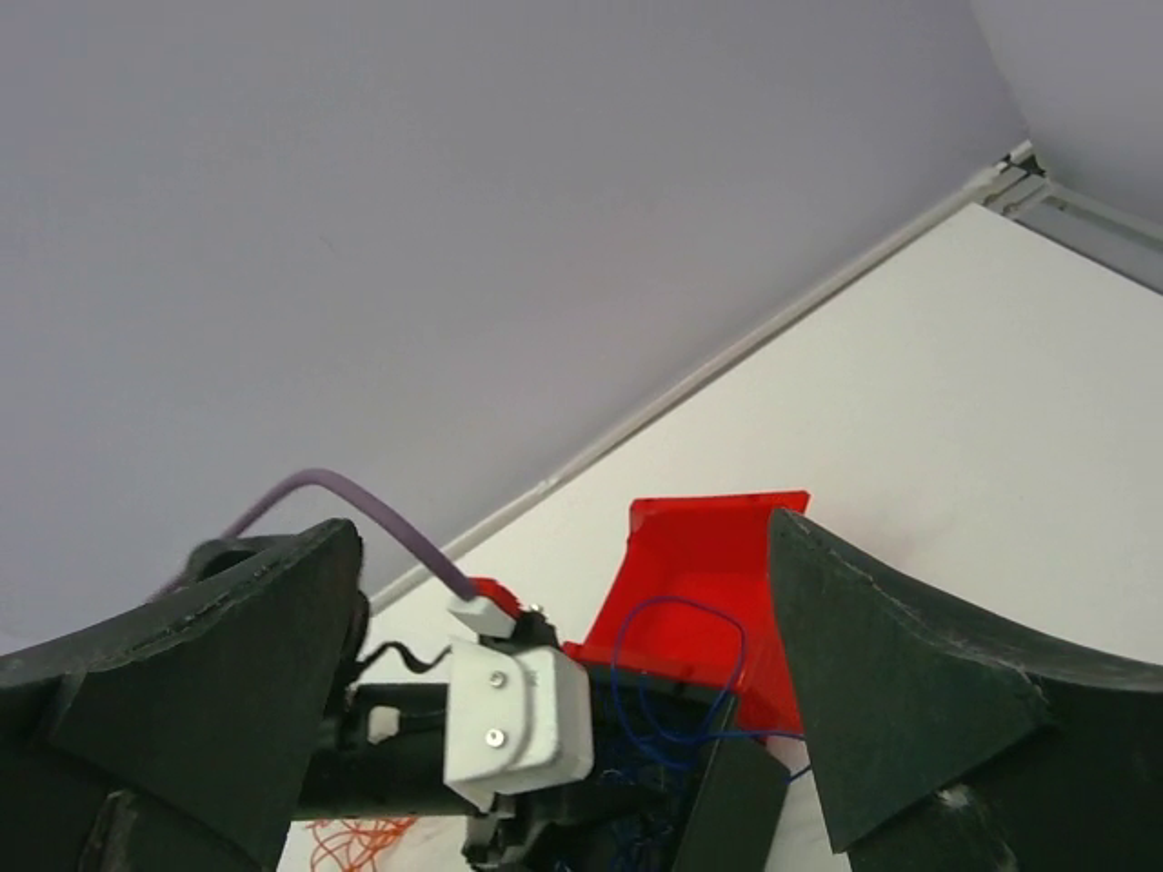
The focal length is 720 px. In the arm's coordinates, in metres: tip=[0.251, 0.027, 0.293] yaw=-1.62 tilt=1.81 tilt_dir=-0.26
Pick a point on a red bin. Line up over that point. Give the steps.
Red bin: at (700, 545)
Going straight down, the gripper lands: below the picture
Gap right in the picture ≈ -0.080 m
Gap up in the picture ≈ 0.266 m
Picture right, in the arm's axes = (cos(yaw), sin(yaw)) = (cos(-1.62), sin(-1.62)) = (-0.049, -0.999)
Picture up, in the arm's axes = (-sin(yaw), cos(yaw)) = (0.999, -0.049)
Move = gap right × picture right + gap up × picture up = -0.080 × (-0.049, -0.999) + 0.266 × (0.999, -0.049) = (0.270, 0.067) m
Goal = tip + move = (0.251, 0.027) + (0.270, 0.067) = (0.521, 0.094) m
Distance to move = √(0.270² + 0.067²) = 0.278 m
Lined up to begin with (within 0.02 m)? 0.278 ≥ 0.02, so no
